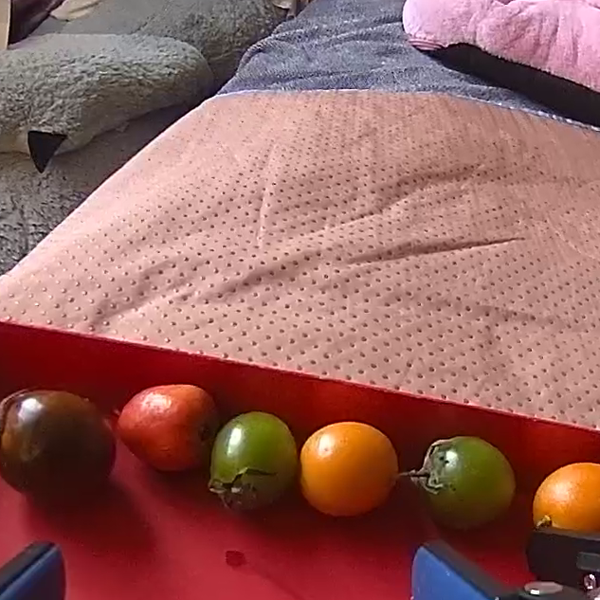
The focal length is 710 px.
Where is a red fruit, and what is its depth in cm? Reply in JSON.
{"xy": [170, 424], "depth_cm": 22.5}
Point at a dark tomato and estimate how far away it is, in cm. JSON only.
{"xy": [53, 443], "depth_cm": 20.6}
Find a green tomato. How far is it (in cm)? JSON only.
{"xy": [251, 458], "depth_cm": 21.7}
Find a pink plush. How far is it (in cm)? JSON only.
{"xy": [581, 16], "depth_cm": 49.1}
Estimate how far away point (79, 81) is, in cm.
71.6
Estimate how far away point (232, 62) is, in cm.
105.8
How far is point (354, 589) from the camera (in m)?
0.211
